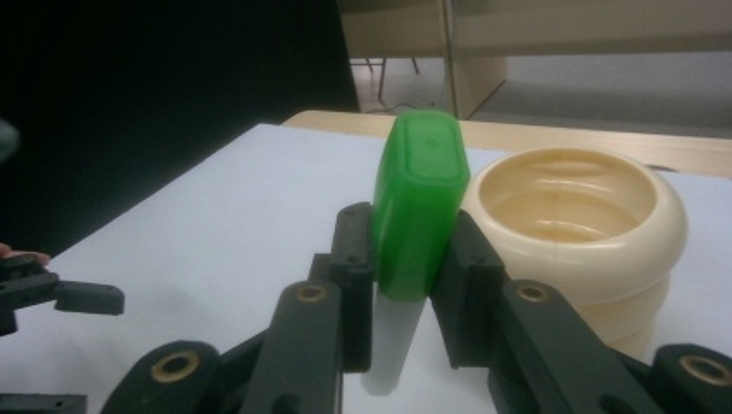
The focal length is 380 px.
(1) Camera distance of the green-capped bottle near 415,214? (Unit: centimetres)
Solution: 7.7 cm.
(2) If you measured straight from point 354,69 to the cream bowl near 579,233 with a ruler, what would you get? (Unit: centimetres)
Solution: 271.5 cm.
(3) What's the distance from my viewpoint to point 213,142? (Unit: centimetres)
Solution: 95.1 cm.
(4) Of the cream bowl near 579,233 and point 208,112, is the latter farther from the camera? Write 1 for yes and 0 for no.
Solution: 1
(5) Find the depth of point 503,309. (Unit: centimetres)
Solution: 7.0 cm.
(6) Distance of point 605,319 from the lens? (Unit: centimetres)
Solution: 17.0 cm.
